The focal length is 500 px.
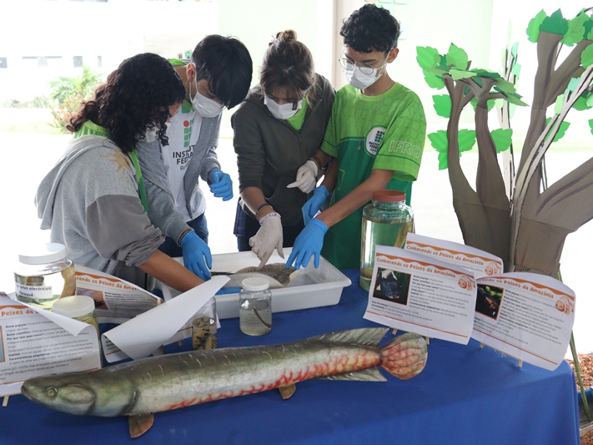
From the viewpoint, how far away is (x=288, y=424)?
922 mm

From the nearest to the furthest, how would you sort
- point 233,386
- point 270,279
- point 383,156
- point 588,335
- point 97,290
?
point 233,386 < point 97,290 < point 270,279 < point 383,156 < point 588,335

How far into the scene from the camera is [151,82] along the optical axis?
4.21ft

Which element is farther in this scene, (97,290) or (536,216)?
(536,216)

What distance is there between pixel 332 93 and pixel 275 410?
1.38 metres

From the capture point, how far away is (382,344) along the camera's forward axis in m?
1.19

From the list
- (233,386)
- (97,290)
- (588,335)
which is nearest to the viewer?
(233,386)

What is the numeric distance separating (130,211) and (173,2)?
10486 millimetres

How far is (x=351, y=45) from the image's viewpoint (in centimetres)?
171

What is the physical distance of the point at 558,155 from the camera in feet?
35.8

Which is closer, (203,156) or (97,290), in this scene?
(97,290)

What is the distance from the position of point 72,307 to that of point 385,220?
88 cm

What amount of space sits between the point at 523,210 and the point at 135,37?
1080 centimetres

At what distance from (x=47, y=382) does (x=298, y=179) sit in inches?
48.1

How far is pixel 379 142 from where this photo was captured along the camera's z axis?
1772 mm

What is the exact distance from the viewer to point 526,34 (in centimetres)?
150

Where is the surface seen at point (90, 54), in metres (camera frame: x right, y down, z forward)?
(-4.38, -3.56, 10.64)

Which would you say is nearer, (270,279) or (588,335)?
(270,279)

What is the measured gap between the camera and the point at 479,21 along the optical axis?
10824 millimetres

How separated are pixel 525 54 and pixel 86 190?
142cm

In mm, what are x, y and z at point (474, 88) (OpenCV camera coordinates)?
(548, -412, 1539)

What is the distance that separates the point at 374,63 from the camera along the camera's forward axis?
1.70 meters

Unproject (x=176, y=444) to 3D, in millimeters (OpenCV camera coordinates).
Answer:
(-208, 385, 869)
